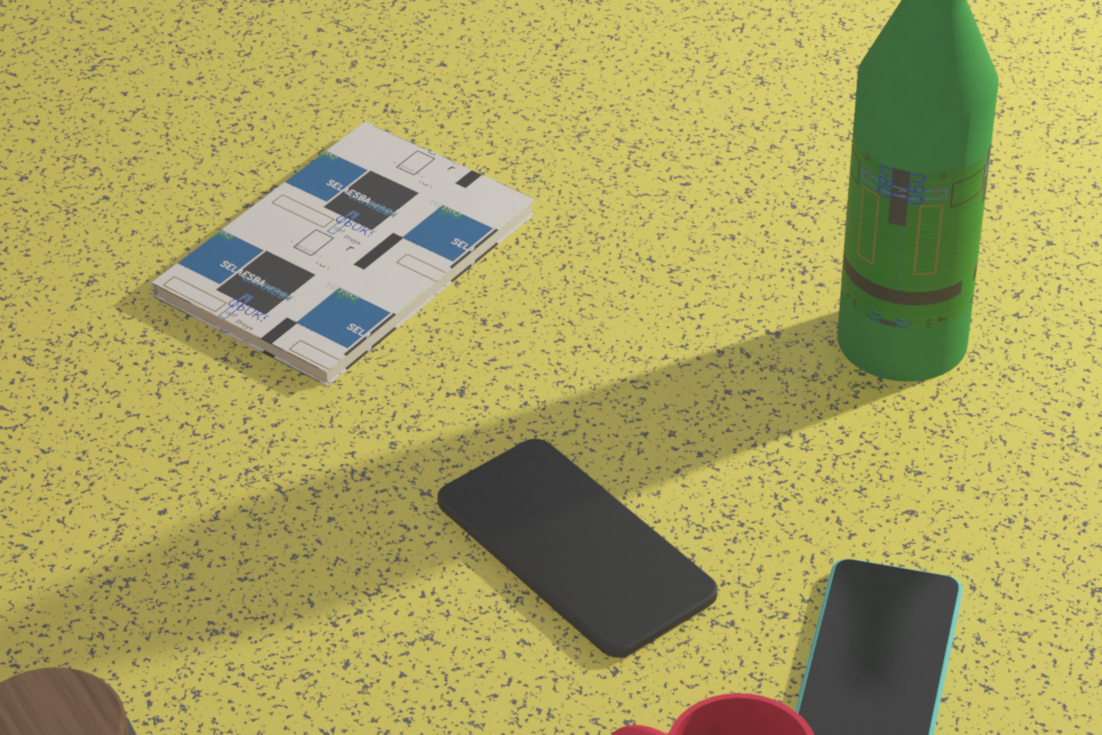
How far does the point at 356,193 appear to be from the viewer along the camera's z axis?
1750 millimetres

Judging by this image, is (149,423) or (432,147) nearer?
(149,423)

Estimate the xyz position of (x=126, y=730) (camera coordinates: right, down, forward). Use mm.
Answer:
(-187, 160, 1255)

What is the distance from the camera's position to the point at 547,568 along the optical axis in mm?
1510

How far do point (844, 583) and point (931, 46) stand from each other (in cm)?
28.7

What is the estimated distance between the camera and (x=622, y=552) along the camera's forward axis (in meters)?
1.52

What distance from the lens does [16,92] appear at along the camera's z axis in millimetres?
1852

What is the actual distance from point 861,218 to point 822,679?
0.28m

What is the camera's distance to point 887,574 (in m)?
1.50

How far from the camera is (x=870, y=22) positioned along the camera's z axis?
1.91 meters

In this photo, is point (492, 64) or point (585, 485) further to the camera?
point (492, 64)

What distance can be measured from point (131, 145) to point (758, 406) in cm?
45.8

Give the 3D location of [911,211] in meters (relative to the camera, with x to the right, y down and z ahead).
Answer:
(0.196, -0.085, 1.552)

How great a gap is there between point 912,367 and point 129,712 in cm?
48.9

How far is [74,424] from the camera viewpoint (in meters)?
1.61

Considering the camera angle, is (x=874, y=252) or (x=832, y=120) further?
(x=832, y=120)

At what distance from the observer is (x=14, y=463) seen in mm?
1587
